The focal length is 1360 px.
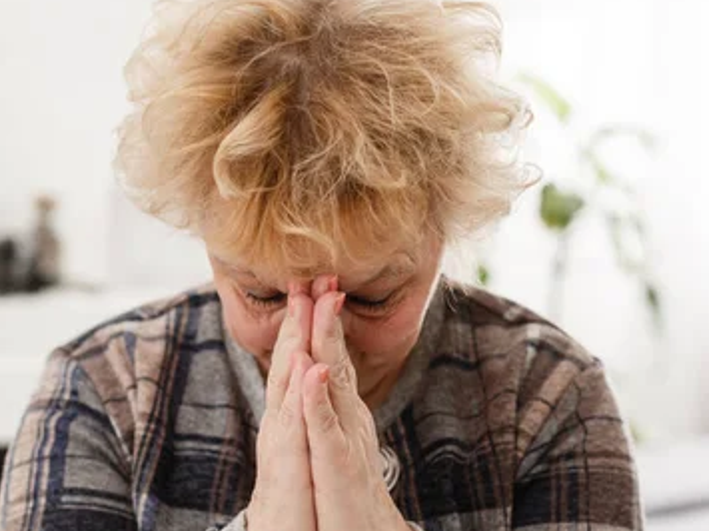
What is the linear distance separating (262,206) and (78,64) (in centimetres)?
232

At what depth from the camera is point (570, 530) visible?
1.11 meters

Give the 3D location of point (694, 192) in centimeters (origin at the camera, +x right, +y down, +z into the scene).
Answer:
(100, -21, 400)

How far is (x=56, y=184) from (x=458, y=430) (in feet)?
7.20

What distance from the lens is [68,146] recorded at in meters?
3.21

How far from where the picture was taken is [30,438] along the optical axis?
1135 mm

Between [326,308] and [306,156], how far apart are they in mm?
114

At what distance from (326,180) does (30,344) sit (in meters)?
1.95

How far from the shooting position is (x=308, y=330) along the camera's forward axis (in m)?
1.02

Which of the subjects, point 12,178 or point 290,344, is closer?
point 290,344

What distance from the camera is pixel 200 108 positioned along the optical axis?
103 centimetres

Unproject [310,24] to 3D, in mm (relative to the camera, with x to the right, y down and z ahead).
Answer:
(-34, -185, 1054)

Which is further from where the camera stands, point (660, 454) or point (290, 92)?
point (660, 454)

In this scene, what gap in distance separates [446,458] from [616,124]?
312cm

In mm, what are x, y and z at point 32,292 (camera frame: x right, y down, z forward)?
(-710, 60, 3014)

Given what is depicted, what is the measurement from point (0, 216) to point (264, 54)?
226cm

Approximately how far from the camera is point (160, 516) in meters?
1.13

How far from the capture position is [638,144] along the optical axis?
412cm

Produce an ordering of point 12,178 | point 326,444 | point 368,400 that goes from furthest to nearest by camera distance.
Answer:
point 12,178
point 368,400
point 326,444

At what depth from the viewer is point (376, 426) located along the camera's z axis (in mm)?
1176

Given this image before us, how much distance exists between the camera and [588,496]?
3.69 feet

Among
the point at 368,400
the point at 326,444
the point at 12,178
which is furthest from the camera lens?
the point at 12,178

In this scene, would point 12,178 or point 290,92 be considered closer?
point 290,92
